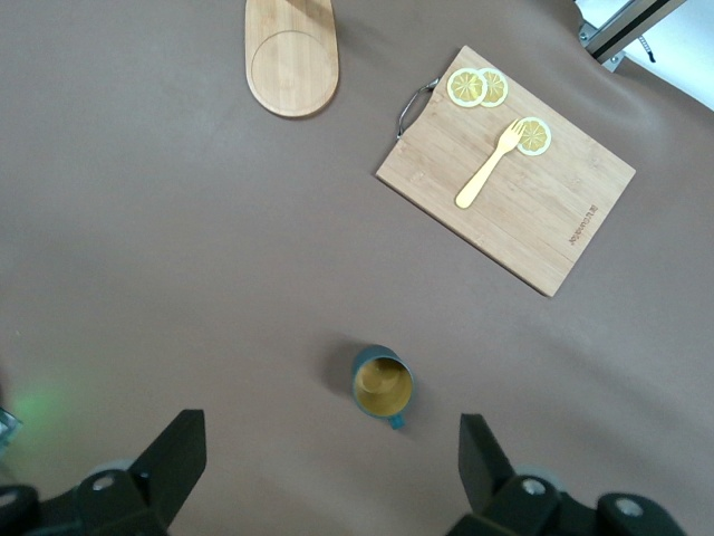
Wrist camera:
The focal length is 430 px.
1. What's the 3D distance the surface at <368, 267> to the yellow fork at <488, 168>?
1) 14 inches
2) 9 inches
2
2. Between the small dark green cup at <382, 385> and the square-cornered bamboo board at <524, 201>, how far is it?
1) 8 inches
2) 23 inches
3) 14 inches
3
3. Quick sanity check: the brown table at <169, 280> more than 20 inches out from the camera?
1) No
2) Yes
2
4. Range to the square-cornered bamboo board at <524, 201>?
1) 26 inches
2) 6 inches
3) 12 inches
1
